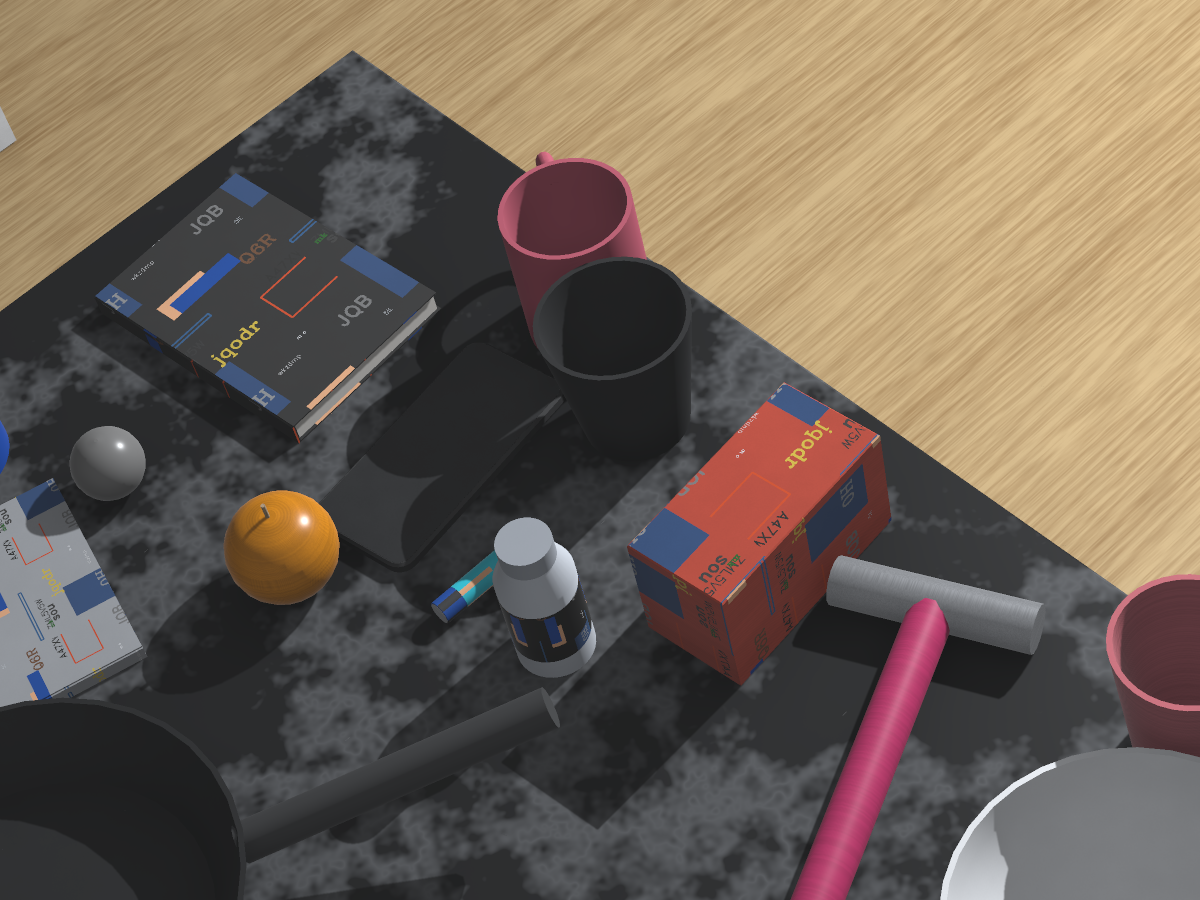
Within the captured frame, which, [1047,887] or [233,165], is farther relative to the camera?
[233,165]

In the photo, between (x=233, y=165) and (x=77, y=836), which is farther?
(x=233, y=165)

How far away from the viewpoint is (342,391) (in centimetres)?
155.0

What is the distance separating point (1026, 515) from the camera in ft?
8.15

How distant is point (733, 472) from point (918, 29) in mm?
1614

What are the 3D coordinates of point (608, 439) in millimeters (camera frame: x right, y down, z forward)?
(5, -6, 1472)

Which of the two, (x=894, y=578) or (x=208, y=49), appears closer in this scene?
(x=894, y=578)

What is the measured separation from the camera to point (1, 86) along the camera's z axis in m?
3.09

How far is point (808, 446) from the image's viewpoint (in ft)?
4.52

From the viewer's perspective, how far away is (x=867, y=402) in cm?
259.6

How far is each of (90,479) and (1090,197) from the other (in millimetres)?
1463

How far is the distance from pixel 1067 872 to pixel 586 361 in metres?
0.41

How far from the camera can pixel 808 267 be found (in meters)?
2.71

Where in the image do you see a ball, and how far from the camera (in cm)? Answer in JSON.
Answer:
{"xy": [107, 463], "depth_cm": 150.3}

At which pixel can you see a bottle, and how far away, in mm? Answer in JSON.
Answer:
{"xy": [542, 600], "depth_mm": 1357}

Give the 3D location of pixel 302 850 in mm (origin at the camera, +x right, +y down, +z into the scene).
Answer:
(-153, 206, 1371)

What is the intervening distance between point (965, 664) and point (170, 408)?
0.50 m

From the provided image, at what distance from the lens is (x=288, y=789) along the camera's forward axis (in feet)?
4.58

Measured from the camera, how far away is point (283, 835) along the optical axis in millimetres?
1327
